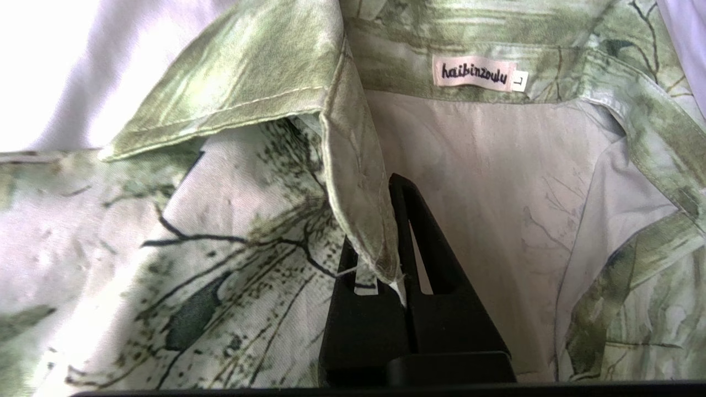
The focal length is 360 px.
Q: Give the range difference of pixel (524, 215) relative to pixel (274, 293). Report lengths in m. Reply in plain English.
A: Around 0.068 metres deeper.
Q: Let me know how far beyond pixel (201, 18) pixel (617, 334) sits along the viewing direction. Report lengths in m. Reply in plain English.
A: Approximately 0.064 metres.
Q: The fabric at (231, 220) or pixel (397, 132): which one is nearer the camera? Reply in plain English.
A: Going with the fabric at (231, 220).
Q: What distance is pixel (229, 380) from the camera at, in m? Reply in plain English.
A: Roughly 0.114 metres.
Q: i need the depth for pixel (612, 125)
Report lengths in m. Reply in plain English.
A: 0.216 metres, roughly.
